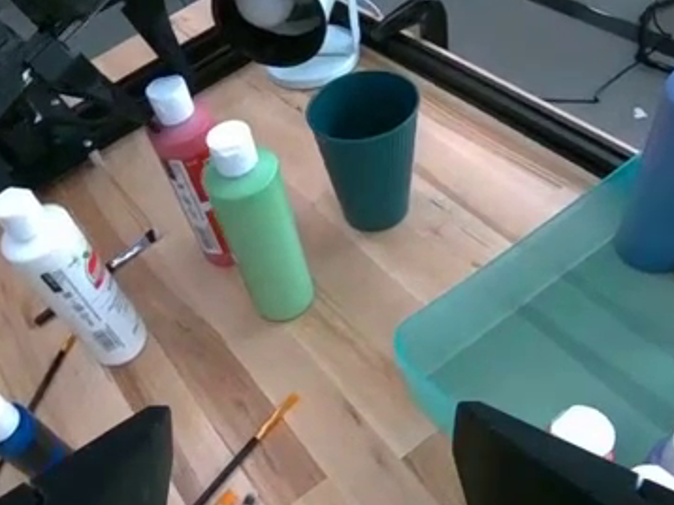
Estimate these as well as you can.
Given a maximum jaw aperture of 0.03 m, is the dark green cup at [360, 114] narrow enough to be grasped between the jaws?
no
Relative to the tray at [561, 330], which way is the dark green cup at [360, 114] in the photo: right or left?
left
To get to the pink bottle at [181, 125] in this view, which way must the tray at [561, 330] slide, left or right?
left
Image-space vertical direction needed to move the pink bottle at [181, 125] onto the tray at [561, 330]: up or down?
down
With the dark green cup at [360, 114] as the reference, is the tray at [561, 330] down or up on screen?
down
